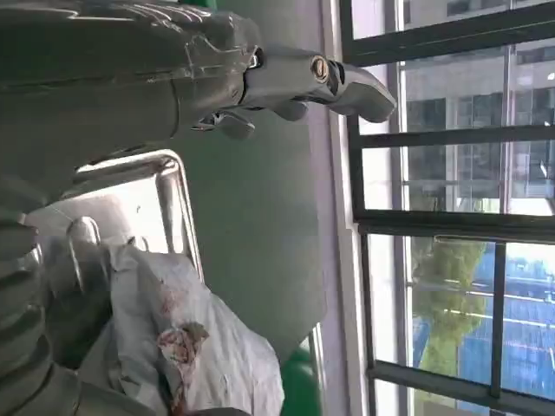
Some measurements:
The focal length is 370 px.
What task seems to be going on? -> The robot seems to be handling or clearing away a crumpled white bag-like item near a metal tray.
The tray at (170,200) from the spot at (102,239), distance, in m? -> 0.072 m.
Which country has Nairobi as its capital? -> Kenya
What depth does the camera see the tray at (170,200) at, in m? -> 0.347 m.
Looking at this photo, what's the depth of the spot at (119,251), in m? -> 0.298 m.
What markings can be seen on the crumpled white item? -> It has reddish and dark greenish patches.
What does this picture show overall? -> A dark robotic hand is over a green surface with a shiny metal tray and a crumpled white item, beside a large window, and the view appears turned sideways.
